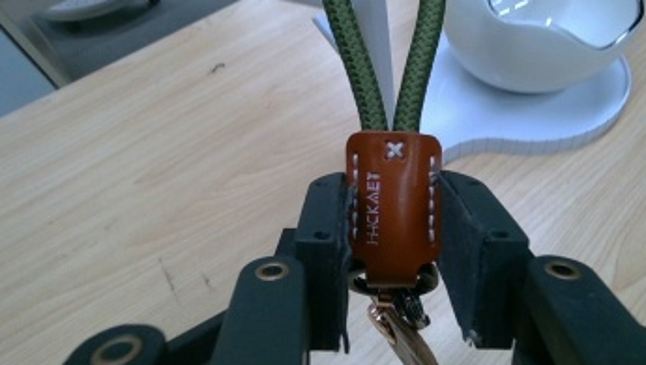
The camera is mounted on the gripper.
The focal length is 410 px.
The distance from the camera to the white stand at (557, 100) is 297 millimeters.
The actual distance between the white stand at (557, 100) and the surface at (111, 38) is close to 1947 millimeters.
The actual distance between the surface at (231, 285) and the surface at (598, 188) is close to 255 millimeters.
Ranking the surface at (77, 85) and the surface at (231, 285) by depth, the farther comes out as the surface at (77, 85).
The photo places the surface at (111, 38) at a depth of 1809 millimeters.
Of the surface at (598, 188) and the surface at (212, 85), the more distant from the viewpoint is the surface at (212, 85).
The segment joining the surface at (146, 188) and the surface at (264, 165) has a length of 96 millimeters.
